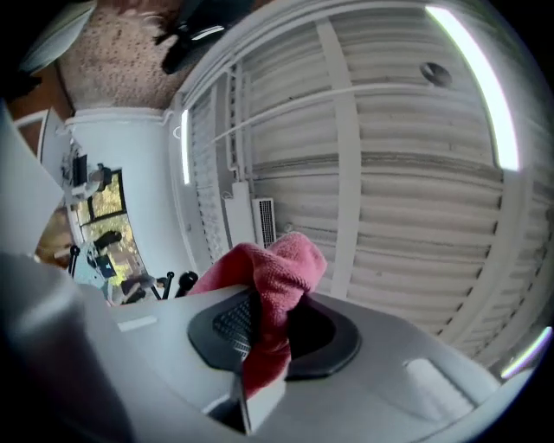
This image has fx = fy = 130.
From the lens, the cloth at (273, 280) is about 0.08 metres away.
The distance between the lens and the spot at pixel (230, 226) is 1.75 metres.
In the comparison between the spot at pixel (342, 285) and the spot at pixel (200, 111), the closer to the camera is the spot at pixel (342, 285).
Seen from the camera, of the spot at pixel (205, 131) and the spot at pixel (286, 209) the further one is the spot at pixel (205, 131).
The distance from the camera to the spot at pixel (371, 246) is 1.10 metres.
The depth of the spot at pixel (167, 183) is 2.54 metres.
